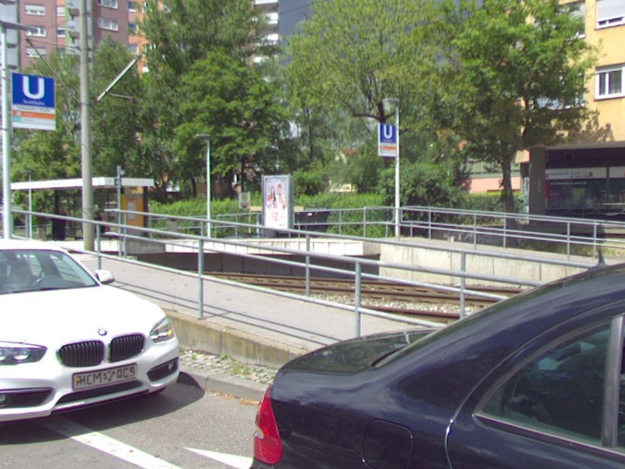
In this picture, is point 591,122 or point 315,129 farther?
point 315,129

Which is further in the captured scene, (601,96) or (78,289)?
(601,96)

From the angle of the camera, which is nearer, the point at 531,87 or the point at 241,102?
the point at 531,87

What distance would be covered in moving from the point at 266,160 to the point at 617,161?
96.8 ft

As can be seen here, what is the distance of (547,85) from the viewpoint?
22079 mm

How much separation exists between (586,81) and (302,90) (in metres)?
17.8

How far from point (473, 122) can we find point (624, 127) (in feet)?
20.8

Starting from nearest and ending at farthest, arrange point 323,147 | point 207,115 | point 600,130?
point 600,130 < point 207,115 < point 323,147

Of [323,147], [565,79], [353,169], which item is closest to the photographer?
[565,79]

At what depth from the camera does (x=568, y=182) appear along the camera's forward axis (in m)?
30.4

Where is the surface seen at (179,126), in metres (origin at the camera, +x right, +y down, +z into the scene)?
(-12.01, -9.57, 60.35)

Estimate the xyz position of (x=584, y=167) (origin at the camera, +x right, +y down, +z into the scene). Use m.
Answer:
(12.64, -3.04, 29.59)

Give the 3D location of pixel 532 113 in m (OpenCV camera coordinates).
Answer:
(8.36, -4.43, 24.26)

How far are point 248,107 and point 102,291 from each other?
1813 inches

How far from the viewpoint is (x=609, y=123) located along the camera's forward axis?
83.3ft

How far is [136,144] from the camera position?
59171 millimetres

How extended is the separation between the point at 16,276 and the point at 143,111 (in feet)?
153

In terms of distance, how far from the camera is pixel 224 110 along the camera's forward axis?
5016 centimetres

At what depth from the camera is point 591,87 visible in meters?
26.0

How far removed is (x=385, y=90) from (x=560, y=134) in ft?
43.7

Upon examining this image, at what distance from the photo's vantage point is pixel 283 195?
22734 millimetres

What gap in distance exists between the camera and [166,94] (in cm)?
5668

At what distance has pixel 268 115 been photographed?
51828 mm
